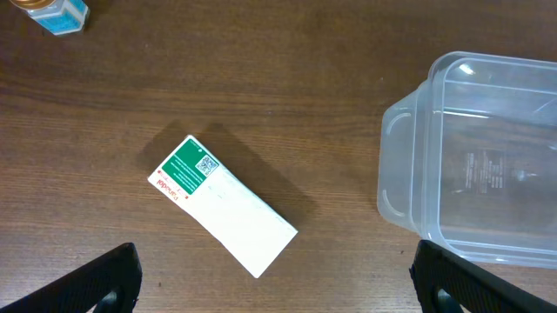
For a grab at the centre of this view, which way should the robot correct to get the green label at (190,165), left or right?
Left.
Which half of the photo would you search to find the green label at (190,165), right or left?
Left.
